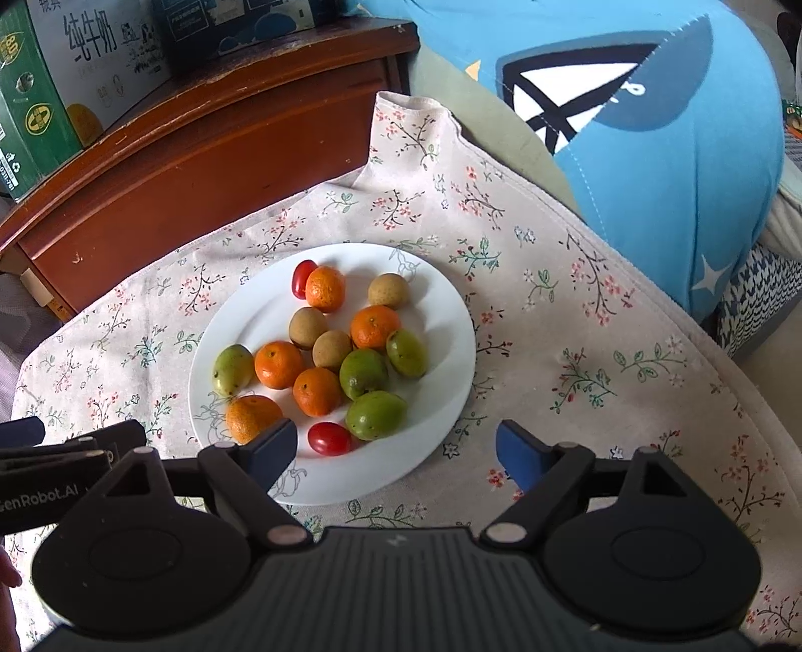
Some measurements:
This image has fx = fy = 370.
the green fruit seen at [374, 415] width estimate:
0.033 m
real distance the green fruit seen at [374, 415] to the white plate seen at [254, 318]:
0.145 m
